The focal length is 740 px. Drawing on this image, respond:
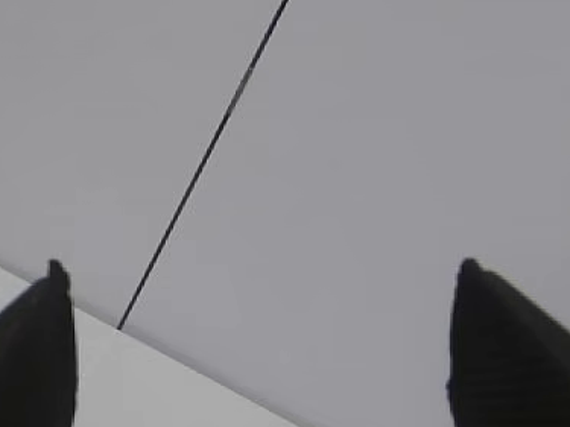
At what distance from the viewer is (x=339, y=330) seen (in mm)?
669

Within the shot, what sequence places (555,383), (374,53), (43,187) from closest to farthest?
(555,383)
(374,53)
(43,187)

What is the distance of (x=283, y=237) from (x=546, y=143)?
0.743ft

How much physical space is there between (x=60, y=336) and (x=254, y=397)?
61.5cm

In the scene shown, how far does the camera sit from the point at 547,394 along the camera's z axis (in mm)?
90

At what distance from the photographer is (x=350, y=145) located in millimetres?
607

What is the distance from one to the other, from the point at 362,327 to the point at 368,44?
0.814 feet

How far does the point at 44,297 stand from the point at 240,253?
548mm

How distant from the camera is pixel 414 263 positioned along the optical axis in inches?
25.07

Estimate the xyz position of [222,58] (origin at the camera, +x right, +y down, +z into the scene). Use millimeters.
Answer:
(-50, -125, 595)

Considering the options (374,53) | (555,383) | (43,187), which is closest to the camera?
(555,383)

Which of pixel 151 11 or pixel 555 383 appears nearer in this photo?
pixel 555 383

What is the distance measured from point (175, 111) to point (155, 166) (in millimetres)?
53

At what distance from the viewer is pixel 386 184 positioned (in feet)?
2.017

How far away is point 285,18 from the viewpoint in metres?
0.577

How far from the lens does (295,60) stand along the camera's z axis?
1.925ft

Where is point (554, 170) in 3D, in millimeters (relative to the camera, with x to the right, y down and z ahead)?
(212, -34, 594)

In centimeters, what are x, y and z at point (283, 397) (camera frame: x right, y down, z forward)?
(-0.2, 16.9, 70.1)

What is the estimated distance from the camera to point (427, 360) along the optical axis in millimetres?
668

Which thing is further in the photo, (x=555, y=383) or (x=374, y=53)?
(x=374, y=53)

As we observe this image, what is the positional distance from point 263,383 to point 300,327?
0.069m

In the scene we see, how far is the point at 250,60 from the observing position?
0.592 m

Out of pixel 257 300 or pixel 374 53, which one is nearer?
pixel 374 53
